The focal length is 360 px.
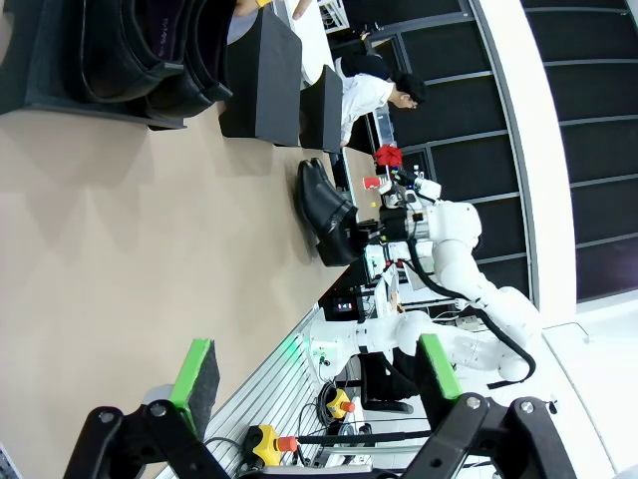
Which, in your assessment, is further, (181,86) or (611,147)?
(611,147)

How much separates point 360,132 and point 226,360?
15.151 feet

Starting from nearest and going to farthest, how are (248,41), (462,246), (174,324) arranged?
(174,324), (248,41), (462,246)

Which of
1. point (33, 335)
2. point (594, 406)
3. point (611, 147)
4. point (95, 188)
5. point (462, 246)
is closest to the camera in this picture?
point (33, 335)

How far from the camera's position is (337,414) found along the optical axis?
1.14 meters

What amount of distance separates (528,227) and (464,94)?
6.211 feet

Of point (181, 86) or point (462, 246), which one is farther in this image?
point (462, 246)

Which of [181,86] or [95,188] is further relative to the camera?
[95,188]

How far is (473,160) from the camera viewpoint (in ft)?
14.16

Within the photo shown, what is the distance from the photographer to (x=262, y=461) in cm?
69.8

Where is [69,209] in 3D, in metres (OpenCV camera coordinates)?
(-0.239, -0.034, 0.288)

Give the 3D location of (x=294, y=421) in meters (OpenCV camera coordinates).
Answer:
(-0.069, 0.509, 0.958)

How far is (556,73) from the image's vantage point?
3.47 metres

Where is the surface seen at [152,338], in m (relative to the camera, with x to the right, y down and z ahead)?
(-0.188, 0.106, 0.370)

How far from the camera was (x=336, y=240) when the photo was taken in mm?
847

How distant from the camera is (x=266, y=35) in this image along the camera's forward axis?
558 millimetres

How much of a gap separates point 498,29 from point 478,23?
1.020ft

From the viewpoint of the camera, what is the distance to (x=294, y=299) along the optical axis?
0.78 m

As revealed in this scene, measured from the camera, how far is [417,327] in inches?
39.74

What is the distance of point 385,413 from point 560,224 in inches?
124.56

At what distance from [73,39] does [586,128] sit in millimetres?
5027

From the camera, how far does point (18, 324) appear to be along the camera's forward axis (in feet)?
0.71

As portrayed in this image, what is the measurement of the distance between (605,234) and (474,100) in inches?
98.25
